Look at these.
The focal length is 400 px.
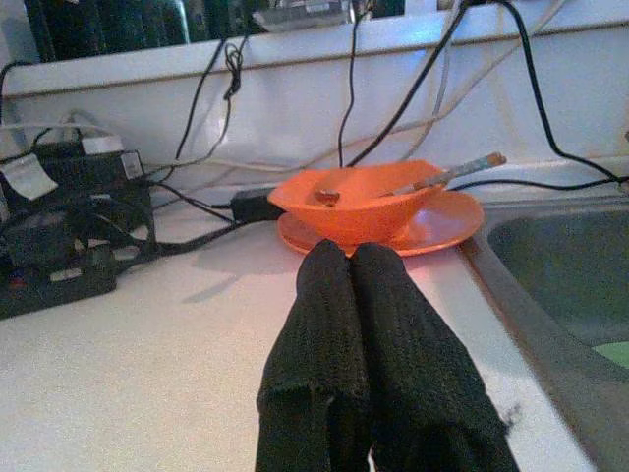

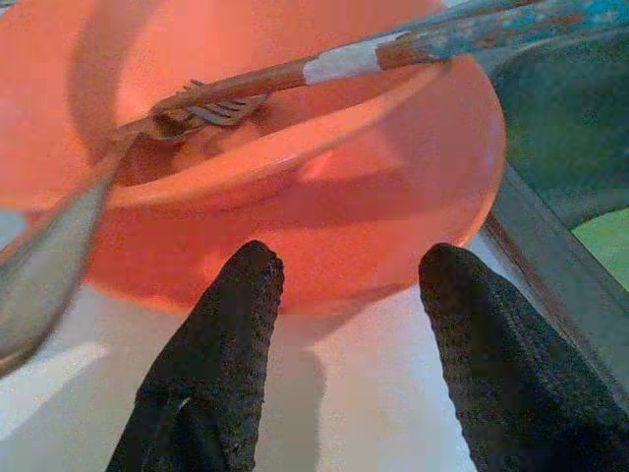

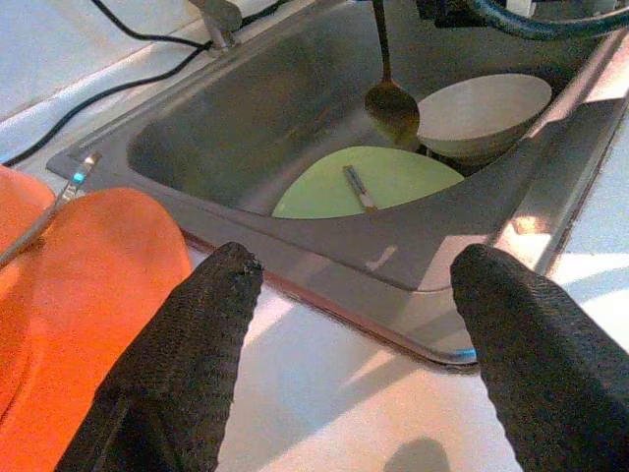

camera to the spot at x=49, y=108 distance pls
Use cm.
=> 42.2 centimetres.
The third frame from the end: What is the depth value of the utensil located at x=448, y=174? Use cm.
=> 33.5 centimetres.
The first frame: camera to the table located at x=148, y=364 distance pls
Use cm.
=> 27.1 centimetres.
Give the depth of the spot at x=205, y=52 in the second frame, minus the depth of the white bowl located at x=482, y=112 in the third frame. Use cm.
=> -30.0 centimetres.
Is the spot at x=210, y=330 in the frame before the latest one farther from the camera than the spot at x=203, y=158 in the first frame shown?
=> Nope.
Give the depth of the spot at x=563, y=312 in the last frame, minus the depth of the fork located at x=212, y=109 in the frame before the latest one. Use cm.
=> -11.1 centimetres.
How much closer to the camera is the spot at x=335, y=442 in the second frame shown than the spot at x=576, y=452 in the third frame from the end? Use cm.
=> 5.3 centimetres.
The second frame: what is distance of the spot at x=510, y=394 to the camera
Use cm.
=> 6.2 centimetres.
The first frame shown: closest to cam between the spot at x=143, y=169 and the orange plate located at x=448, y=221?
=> The orange plate located at x=448, y=221.
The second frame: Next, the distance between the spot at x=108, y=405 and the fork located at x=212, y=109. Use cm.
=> 12.4 centimetres.
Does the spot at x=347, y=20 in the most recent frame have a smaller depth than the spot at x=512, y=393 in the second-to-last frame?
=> Nope.
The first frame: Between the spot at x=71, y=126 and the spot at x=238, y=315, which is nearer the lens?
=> The spot at x=238, y=315.
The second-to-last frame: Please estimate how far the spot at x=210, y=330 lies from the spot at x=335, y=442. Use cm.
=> 7.5 centimetres.
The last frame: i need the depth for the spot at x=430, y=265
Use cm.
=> 16.0 centimetres.
